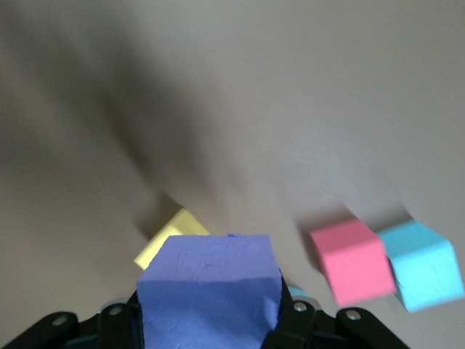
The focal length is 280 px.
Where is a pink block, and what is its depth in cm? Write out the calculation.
Location: (351, 252)
Opposite edges: (342, 223), (365, 299)
Span in the image = sqrt((365 - 342)^2 + (299 - 223)^2) = 79 px
Actual span: about 8.5 cm
Depth = focal length * actual span / span in the image = 280 * 8.5 / 79 = 30.1 cm
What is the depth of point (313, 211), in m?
0.333
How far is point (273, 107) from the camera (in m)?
0.314
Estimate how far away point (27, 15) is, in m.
0.308
